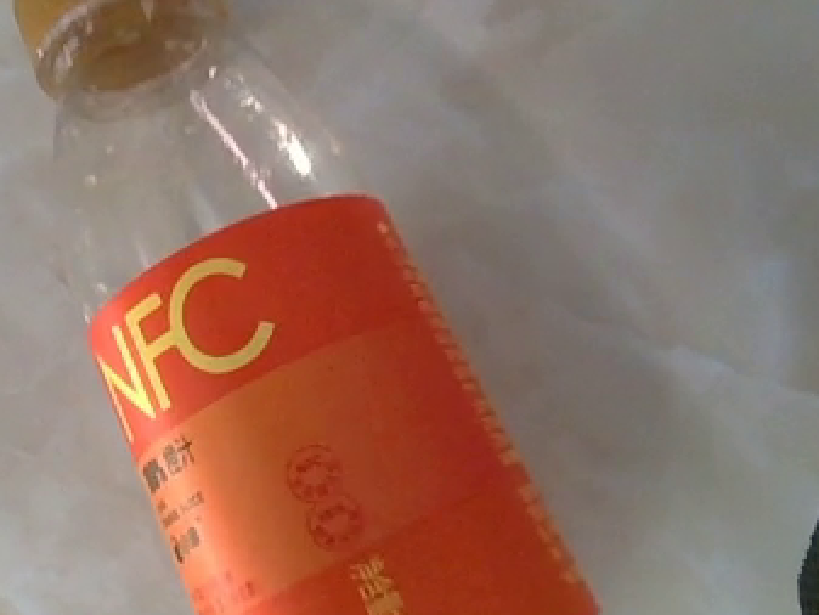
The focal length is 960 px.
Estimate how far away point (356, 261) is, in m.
0.15
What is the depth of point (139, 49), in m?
0.19
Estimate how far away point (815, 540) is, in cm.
9.3
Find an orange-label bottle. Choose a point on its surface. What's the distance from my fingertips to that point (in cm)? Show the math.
Where the fingertips would meet: pixel (352, 551), depth ≈ 9.3 cm
Orange-label bottle: pixel (375, 562), depth ≈ 12.9 cm
Forward = object depth − fingertip depth = 12.9 − 9.3 = 3.6 cm
Right of the fingertips ≈ 0.3 cm
Down from the fingertips ≈ 1.5 cm
Straight-line distance = √(forward² + right² + down²) = √(3.6² + 0.3² + 1.5²) = 3.9 cm
